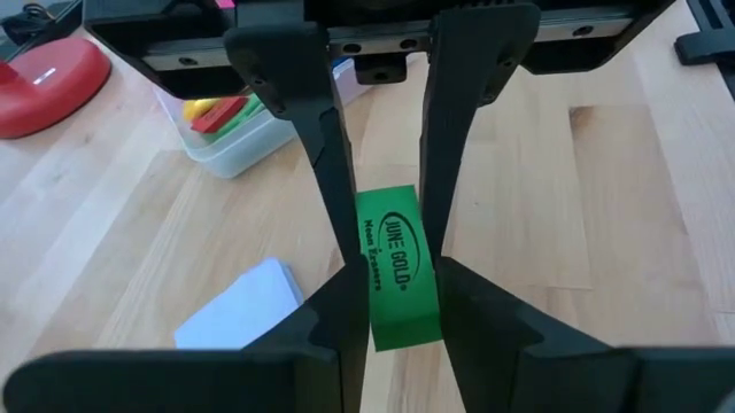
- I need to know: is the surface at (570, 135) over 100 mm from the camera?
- yes
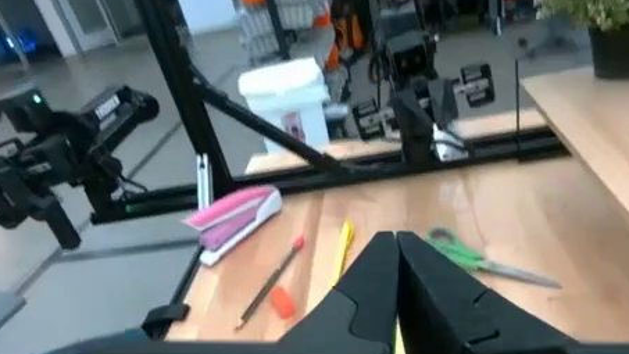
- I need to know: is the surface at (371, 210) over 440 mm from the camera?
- yes
